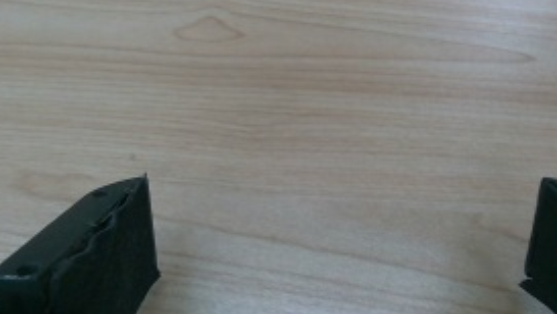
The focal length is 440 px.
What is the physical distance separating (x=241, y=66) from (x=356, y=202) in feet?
0.180

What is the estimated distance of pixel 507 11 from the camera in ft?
0.483

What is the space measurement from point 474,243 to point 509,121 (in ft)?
0.134

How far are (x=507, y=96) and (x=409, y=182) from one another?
0.044m

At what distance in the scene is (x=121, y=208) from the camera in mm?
78

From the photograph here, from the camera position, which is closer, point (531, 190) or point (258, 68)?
point (531, 190)

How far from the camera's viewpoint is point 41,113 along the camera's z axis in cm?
12.8

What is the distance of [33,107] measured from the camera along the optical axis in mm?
129

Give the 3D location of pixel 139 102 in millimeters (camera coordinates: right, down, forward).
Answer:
(-40, -15, 130)

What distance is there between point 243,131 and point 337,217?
3.6 cm

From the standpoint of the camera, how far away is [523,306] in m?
0.101

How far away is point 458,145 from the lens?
0.401 ft

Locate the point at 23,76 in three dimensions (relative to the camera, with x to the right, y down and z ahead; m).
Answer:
(-0.075, -0.024, 0.134)

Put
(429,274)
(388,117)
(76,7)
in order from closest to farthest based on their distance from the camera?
(429,274), (388,117), (76,7)

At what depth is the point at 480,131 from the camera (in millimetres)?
125

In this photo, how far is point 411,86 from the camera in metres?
0.132

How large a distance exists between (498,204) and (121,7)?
0.426ft

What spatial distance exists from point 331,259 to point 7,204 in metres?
0.083

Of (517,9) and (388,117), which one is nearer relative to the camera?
(388,117)

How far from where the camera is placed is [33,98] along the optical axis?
0.131 metres

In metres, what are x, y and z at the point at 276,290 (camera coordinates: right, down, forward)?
(0.000, 0.032, 0.104)

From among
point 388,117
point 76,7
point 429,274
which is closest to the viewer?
point 429,274
